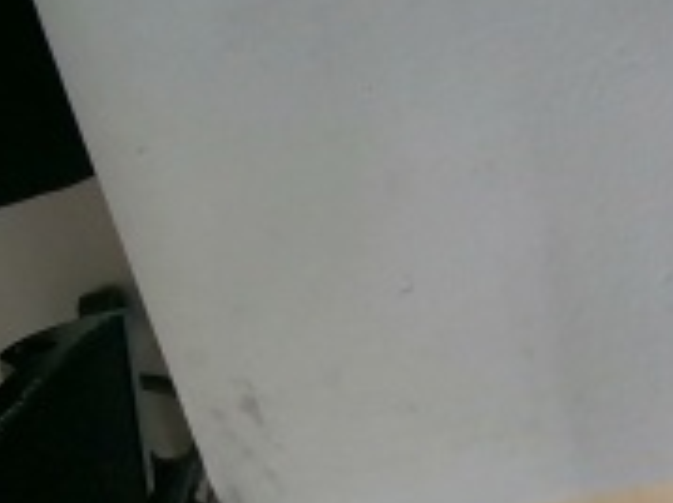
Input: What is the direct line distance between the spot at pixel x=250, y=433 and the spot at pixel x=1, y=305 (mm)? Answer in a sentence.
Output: The 3D distance between the spot at pixel x=250, y=433 and the spot at pixel x=1, y=305 comes to 871 mm.
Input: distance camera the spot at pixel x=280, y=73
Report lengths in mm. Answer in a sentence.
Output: The spot at pixel x=280, y=73 lies at roughly 295 mm from the camera.
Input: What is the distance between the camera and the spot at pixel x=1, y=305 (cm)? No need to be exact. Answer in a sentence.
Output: The spot at pixel x=1, y=305 lies at roughly 111 cm from the camera.
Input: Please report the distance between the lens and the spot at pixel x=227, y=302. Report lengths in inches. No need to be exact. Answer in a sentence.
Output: From the viewpoint of this photo, the spot at pixel x=227, y=302 is 13 in away.
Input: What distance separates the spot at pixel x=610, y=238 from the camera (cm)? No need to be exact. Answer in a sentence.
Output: The spot at pixel x=610, y=238 has a depth from the camera of 29 cm.
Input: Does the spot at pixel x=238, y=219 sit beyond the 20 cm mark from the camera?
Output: yes
